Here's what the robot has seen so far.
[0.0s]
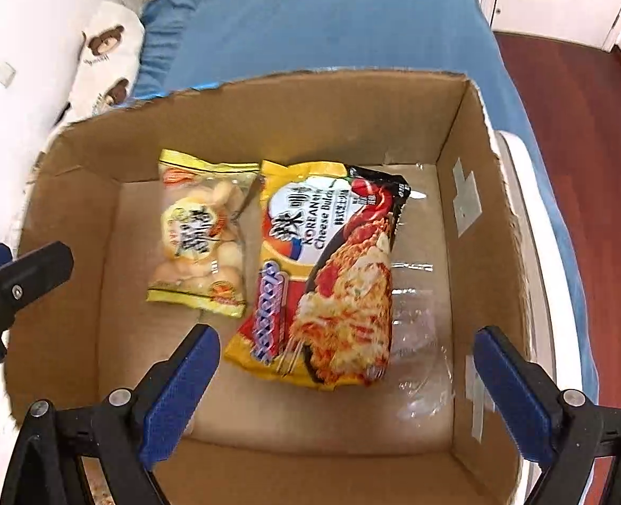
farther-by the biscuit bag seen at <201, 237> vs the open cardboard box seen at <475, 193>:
7 centimeters.
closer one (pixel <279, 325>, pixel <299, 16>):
Pixel <279, 325>.
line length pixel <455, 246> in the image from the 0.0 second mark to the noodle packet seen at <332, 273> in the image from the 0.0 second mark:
9 centimeters.
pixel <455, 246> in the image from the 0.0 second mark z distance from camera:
22 centimeters.
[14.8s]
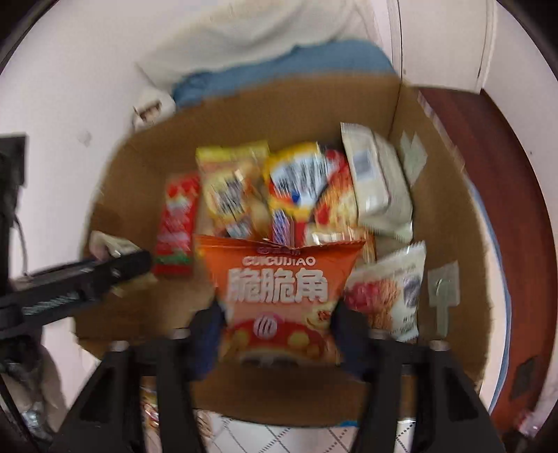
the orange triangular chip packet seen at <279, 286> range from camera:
9 centimeters.
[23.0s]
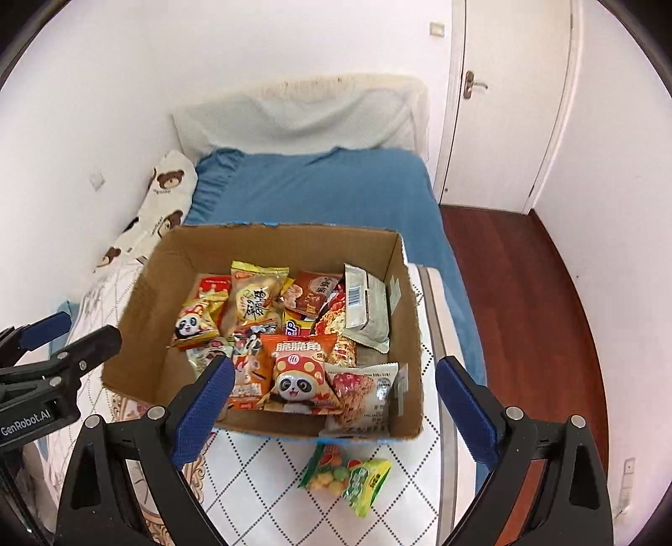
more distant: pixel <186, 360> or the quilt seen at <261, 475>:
Pixel <186, 360>.
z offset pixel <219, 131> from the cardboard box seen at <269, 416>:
102 centimeters.
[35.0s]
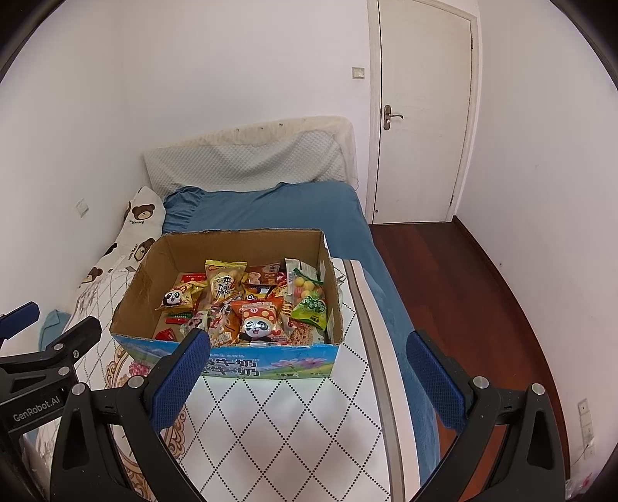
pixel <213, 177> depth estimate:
157 centimeters.
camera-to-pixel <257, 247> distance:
46 centimeters.
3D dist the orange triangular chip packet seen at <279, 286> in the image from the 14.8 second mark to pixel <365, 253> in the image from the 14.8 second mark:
10 centimeters.
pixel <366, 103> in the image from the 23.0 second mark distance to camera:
115 centimeters.
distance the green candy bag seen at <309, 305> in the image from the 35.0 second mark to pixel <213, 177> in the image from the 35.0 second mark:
155 centimeters.
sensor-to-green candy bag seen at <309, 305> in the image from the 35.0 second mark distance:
36 centimeters.
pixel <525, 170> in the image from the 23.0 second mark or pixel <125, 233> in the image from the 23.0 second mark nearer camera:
Pixel <125, 233> in the image from the 23.0 second mark.
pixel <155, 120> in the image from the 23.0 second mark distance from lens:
107 centimeters.
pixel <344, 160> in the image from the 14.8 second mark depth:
20 centimeters.
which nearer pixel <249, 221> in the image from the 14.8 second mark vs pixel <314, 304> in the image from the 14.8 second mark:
Pixel <314, 304> in the image from the 14.8 second mark.
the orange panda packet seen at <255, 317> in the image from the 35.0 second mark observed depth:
33 centimeters.
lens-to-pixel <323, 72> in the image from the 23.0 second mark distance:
106 centimeters.
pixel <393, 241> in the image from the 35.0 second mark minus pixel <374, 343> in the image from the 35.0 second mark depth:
151 centimeters.
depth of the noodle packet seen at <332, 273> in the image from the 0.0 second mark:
22 centimeters.
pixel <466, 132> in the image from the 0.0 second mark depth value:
19 centimeters.
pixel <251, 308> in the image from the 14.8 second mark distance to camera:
9 centimeters.
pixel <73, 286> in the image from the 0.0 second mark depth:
25 centimeters.
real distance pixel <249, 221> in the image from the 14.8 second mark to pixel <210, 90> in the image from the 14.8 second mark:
121 centimeters.
